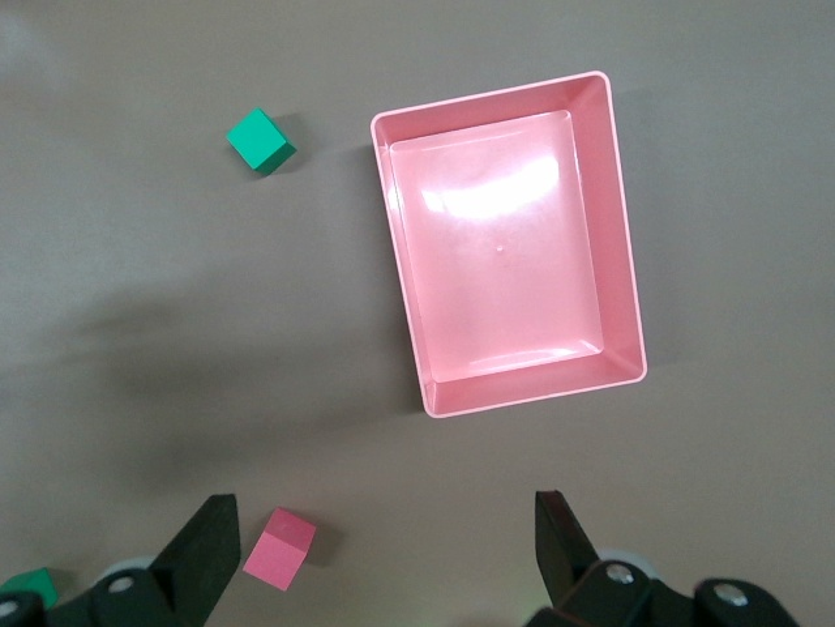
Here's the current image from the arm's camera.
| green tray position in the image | Not in frame |
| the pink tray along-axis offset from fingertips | 37.2 centimetres |
